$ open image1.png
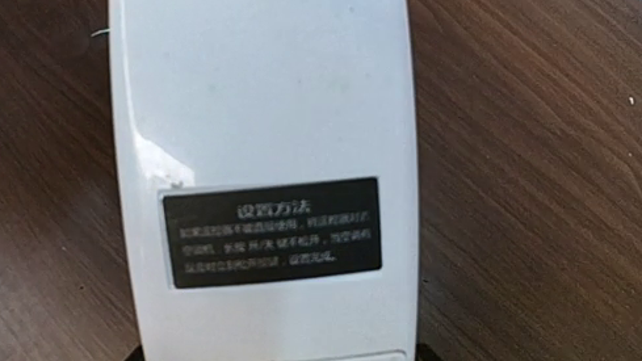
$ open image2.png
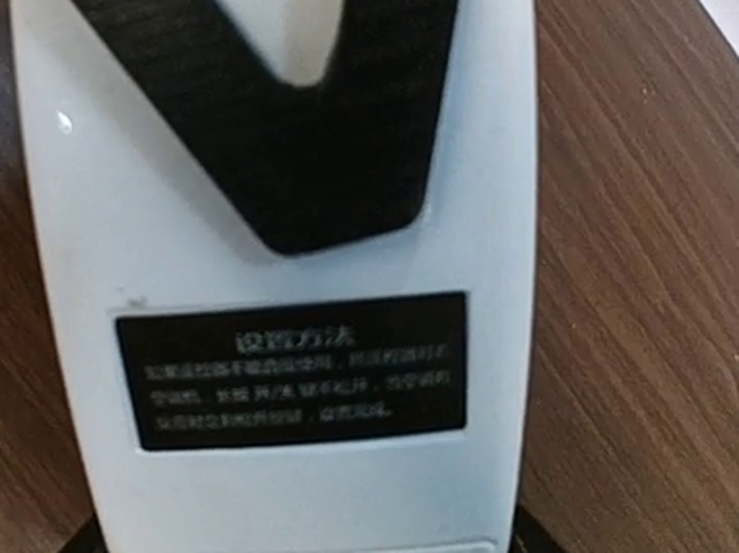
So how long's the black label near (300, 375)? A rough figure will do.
4 cm
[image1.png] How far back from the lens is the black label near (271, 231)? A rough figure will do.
7 cm
